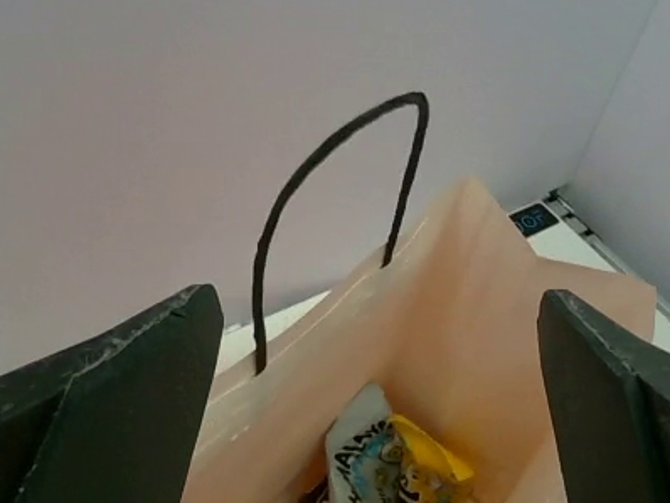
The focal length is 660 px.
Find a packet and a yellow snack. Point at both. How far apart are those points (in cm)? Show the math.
Packet: at (362, 439), depth ~ 42.4 cm
Yellow snack: at (436, 478), depth ~ 43.8 cm
Difference across the image ~ 5.7 cm
Depth difference = 43.8 - 42.4 = 1.4 cm
Distance = sqrt(difference across the image**2 + depth difference**2) = sqrt(5.7**2 + 1.4**2) = 5.9 cm
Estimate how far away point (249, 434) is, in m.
0.265
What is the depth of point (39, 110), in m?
0.340
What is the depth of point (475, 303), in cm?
35.1
